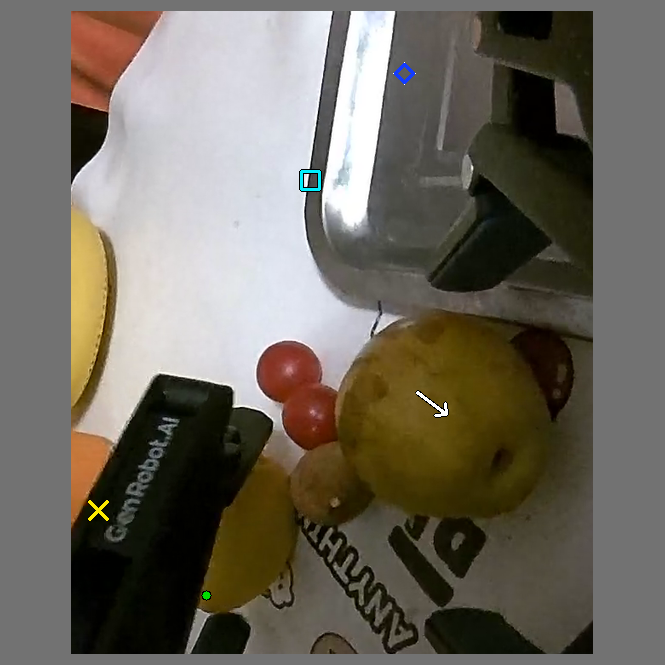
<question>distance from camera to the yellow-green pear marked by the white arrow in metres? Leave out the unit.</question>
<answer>0.135</answer>
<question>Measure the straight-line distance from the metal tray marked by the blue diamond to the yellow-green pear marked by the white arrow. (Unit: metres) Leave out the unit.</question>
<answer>0.151</answer>
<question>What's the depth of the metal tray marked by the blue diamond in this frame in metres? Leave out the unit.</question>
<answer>0.230</answer>
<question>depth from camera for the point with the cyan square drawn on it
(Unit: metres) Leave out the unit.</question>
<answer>0.246</answer>
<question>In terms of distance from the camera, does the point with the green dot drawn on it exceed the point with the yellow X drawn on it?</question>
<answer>Yes.</answer>
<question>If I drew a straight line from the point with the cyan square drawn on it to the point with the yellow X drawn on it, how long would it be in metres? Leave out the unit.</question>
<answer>0.167</answer>
